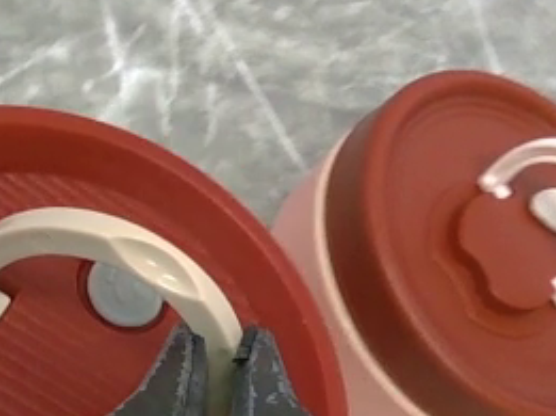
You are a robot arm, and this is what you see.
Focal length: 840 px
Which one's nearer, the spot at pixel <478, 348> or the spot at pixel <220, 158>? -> When the spot at pixel <478, 348> and the spot at pixel <220, 158> are compared by distance to the camera, the closer is the spot at pixel <478, 348>.
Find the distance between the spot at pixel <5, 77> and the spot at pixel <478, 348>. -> From the spot at pixel <5, 77> to the spot at pixel <478, 348> it is 160 millimeters.
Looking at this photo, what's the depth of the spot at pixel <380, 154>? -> From the viewpoint of this photo, the spot at pixel <380, 154> is 227 millimeters away.
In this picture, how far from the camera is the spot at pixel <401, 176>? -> The camera is separated from the spot at pixel <401, 176> by 233 millimeters.
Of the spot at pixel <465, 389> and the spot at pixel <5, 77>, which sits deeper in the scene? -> Seen from the camera, of the spot at pixel <465, 389> and the spot at pixel <5, 77> the further one is the spot at pixel <5, 77>.
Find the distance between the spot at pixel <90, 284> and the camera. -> The image puts the spot at pixel <90, 284> at a depth of 162 millimeters.
